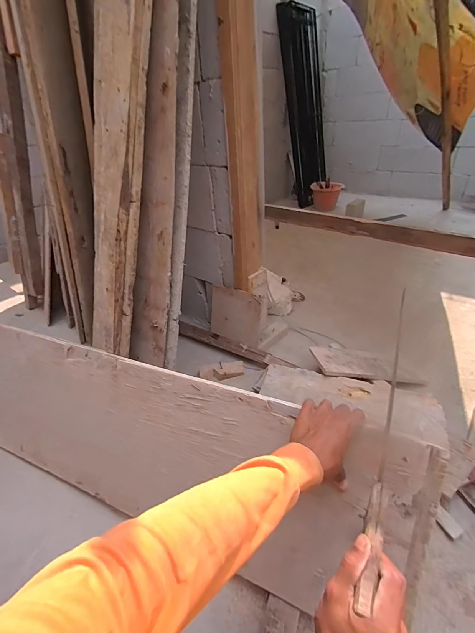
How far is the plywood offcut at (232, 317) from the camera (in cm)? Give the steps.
Edge pixels: (213, 286), (256, 349)
Real span ~ 27.1 cm
Apparent span = sqrt((256 - 213)**2 + (349 - 286)**2) = 76 px
Focal length ~ 310 px
Depth = focal length * real span / apparent span = 310 * 27.1 / 76 = 110.5 cm
